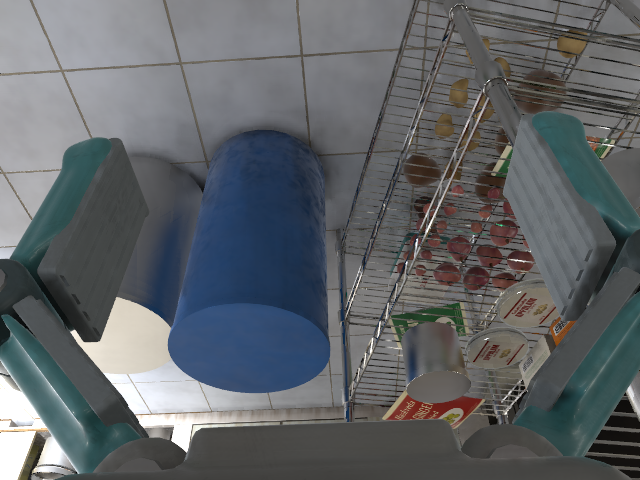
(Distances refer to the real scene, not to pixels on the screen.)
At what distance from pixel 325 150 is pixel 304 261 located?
453 mm

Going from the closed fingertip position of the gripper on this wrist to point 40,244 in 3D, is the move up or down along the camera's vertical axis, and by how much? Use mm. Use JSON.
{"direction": "down", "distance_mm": 21}

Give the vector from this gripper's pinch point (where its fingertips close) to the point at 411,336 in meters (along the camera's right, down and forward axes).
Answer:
(0.180, 0.210, 0.896)

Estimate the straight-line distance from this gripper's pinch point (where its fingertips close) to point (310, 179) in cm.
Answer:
124.0

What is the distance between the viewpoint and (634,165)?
2.350 feet

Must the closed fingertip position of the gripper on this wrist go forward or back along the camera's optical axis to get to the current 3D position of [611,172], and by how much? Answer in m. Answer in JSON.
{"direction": "forward", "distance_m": 0.597}

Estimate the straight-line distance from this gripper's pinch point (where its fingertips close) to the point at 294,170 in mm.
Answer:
1214

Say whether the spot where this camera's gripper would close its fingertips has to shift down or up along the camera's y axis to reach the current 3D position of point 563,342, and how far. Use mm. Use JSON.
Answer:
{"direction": "down", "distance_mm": 36}

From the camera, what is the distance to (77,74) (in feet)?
4.291

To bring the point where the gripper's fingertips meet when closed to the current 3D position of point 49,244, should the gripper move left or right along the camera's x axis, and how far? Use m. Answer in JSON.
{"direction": "left", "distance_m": 0.054}

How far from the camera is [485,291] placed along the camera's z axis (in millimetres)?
1934

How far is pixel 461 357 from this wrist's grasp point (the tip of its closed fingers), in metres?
0.940

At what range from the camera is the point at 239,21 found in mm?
1218

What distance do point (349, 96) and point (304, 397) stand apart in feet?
5.236

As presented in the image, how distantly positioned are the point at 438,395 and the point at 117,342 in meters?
0.763

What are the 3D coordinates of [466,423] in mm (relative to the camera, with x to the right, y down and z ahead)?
(689, 863, 2452)

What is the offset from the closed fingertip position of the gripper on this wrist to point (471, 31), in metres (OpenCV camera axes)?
(0.223, -0.287, 0.633)

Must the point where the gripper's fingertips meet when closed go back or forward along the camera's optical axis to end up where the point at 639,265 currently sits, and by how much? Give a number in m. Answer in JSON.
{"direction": "back", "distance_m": 0.046}

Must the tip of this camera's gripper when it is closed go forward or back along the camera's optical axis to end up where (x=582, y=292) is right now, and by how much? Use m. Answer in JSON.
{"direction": "back", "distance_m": 0.032}

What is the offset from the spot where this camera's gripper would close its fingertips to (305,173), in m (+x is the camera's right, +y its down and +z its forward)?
(-0.038, -0.154, 1.228)
